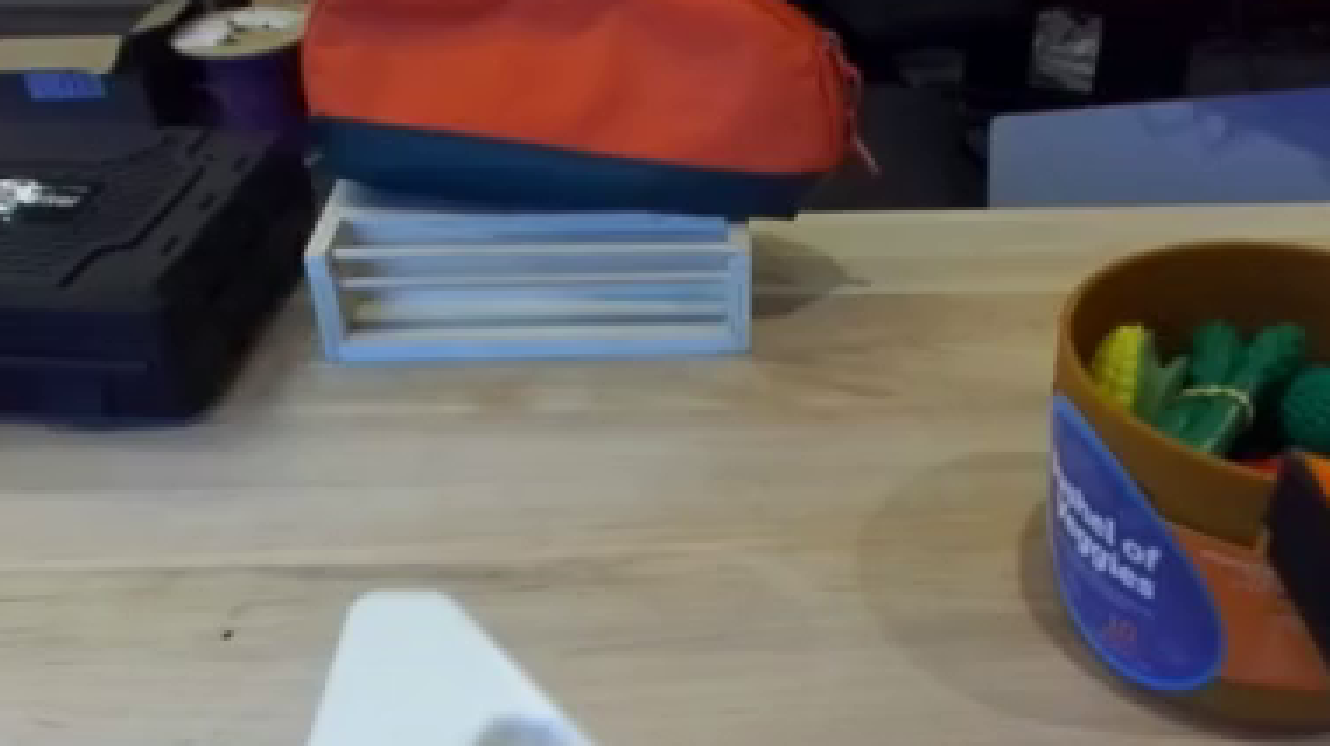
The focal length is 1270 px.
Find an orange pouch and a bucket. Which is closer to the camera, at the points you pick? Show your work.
Orange pouch: at (568, 75), depth ≈ 52.7 cm
Bucket: at (1174, 600), depth ≈ 35.6 cm
Compare the depths: 35.6 < 52.7
Closer to the camera: bucket
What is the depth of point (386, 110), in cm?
53.3
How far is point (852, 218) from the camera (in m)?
0.66
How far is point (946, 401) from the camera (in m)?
0.52
